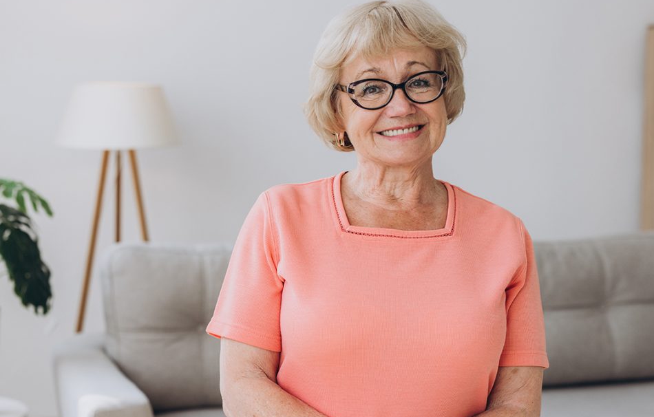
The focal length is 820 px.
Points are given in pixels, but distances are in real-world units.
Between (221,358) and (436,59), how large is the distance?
65cm

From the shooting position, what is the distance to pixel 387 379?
4.39 feet

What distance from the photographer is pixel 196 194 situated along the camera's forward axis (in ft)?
11.3

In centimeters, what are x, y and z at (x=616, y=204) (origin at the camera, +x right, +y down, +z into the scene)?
(140, -2, 397)

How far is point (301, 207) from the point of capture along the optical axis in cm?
145

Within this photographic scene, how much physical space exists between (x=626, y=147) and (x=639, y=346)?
146 cm

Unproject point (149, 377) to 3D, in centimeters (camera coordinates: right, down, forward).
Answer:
(-53, 51, 246)

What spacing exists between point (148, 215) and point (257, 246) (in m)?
2.10

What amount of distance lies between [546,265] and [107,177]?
1.74 m

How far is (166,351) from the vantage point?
2475mm

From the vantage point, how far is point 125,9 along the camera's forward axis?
3267 mm

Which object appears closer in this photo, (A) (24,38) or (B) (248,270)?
(B) (248,270)

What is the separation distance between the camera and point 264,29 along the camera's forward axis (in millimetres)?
3422

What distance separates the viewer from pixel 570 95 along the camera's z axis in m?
3.83

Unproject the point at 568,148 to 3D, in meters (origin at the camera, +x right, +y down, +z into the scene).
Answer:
(1.13, -0.28, 3.85)

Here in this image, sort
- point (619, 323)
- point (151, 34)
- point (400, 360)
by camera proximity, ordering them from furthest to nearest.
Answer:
point (151, 34) → point (619, 323) → point (400, 360)

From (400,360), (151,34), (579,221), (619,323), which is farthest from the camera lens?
(579,221)

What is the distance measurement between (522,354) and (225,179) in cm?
220

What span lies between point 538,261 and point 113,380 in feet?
4.66

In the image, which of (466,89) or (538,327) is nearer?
(538,327)

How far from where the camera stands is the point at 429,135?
1432mm

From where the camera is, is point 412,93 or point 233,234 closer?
point 412,93

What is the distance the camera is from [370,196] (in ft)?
4.90
